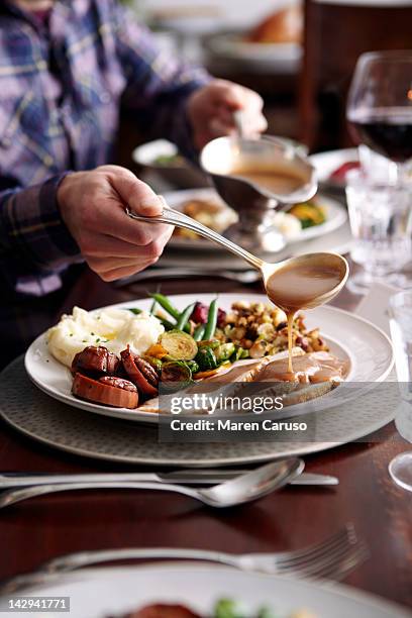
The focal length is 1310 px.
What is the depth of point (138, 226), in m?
0.96
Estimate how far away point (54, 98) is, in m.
1.57
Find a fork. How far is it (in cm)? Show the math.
Pixel: (269, 563)
Opposite edges: (41, 567), (366, 554)
Size in the image = √((366 − 41)² + (567 − 554)²) = 325 px
Real size ≈ 18.5 cm
Distance from the camera = focal length × real size ÷ size in the image = 1310 × 18.5 ÷ 325 = 74.6 cm
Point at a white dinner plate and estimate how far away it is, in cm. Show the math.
Pixel: (328, 318)
Opposite edges: (28, 373), (389, 342)
Size in the image = √((389 − 28)² + (373 − 342)²) = 362 px
Real size ≈ 26.7 cm
Distance from the camera = focal length × real size ÷ size in the image = 1310 × 26.7 ÷ 362 = 96.6 cm
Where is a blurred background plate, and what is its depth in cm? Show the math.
Pixel: (214, 199)
Opposite edges: (168, 203), (345, 219)
Size in the image = √((345 − 168)² + (219 − 203)²) = 178 px
Real size ≈ 18.7 cm
Distance from the camera = focal length × real size ÷ size in the image = 1310 × 18.7 ÷ 178 = 137.6 cm
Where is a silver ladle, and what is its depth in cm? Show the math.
Pixel: (256, 261)
Opposite edges: (125, 208), (343, 285)
Size in the image = √((343 − 125)² + (285 − 208)²) = 231 px
Real size ≈ 17.5 cm
Distance from the camera = focal length × real size ÷ size in the image = 1310 × 17.5 ÷ 231 = 99.2 cm
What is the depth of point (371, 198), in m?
1.22
